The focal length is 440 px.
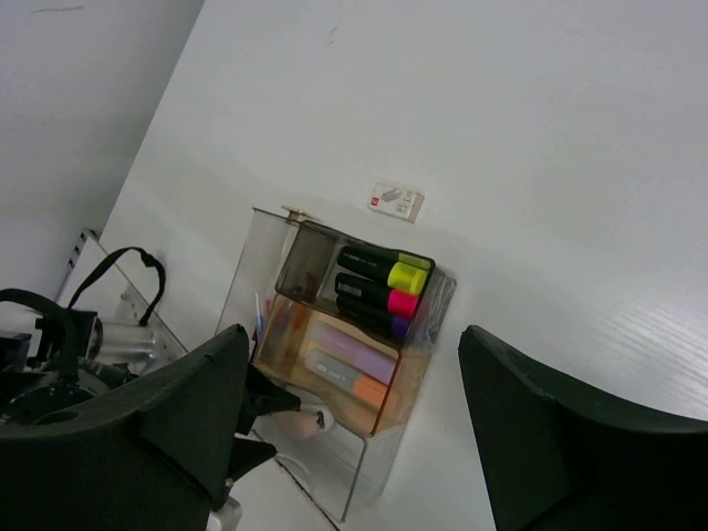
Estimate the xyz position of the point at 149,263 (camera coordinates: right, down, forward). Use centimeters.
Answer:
(-33.8, -1.1, 69.0)

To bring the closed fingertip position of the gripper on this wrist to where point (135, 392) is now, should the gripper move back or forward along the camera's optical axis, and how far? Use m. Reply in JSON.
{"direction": "back", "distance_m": 0.060}

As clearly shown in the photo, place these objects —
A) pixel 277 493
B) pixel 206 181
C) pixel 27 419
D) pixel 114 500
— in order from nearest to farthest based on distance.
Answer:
pixel 114 500 < pixel 27 419 < pixel 277 493 < pixel 206 181

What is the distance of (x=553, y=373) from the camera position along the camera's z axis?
3.93 inches

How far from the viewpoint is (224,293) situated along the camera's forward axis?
1.950ft

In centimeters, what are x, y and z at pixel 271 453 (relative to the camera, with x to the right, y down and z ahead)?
(-8.7, 17.6, 41.8)

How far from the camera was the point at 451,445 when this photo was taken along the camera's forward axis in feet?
1.27

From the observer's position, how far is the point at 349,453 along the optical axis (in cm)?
44.3

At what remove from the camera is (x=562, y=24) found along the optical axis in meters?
0.40

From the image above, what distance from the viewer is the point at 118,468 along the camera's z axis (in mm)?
67

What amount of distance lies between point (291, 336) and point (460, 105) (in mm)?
305

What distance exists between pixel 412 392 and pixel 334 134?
1.044ft

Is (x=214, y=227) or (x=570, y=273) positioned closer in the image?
(x=570, y=273)

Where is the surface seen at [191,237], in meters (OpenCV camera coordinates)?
(-0.258, -0.051, 0.658)

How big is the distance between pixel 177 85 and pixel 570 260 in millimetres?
717

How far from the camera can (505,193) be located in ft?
1.32

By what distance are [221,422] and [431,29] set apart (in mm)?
489

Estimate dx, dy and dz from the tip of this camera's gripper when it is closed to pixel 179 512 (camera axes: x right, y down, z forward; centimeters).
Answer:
(-3.6, 2.9, -5.8)

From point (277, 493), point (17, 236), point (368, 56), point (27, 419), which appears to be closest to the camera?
point (27, 419)

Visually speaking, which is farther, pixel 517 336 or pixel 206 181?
pixel 206 181

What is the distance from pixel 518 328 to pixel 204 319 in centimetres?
42.7

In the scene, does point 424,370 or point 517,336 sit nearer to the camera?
point 517,336

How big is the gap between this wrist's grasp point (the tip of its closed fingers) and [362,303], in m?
0.29

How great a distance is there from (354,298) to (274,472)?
0.22 m

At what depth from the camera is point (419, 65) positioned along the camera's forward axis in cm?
48.0

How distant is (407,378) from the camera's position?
1.252 feet

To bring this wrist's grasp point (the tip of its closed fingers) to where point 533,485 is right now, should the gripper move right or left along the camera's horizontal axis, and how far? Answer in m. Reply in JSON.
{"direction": "right", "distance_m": 0.038}
